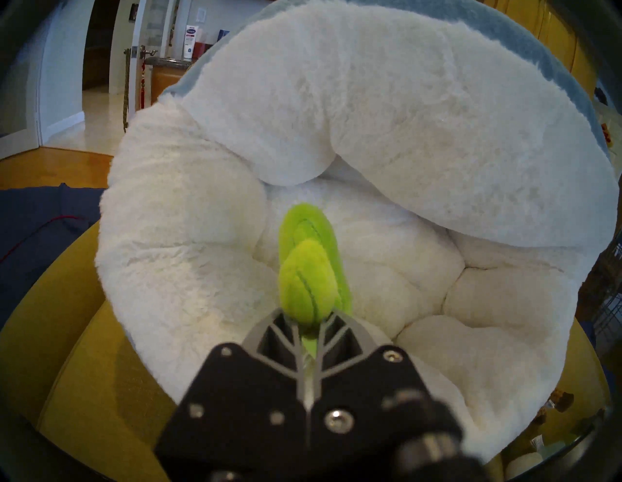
Prompt: The surface at x=116, y=346 and the surface at x=109, y=389: which of them is farther from the lens?
Response: the surface at x=116, y=346

Prompt: Does the surface at x=291, y=188 fall at a range of less than 20 centimeters from the camera? Yes or no?
Response: no

Prompt: From this vantage point, how far off is the surface at x=522, y=345?
Response: 19.1 centimeters

Prompt: How far away does the surface at x=283, y=90 sit from the point where this was shot?
Response: 13.1 centimeters

Prompt: How far off is the surface at x=123, y=296 from whoever took this picture?
Response: 13.4 centimeters

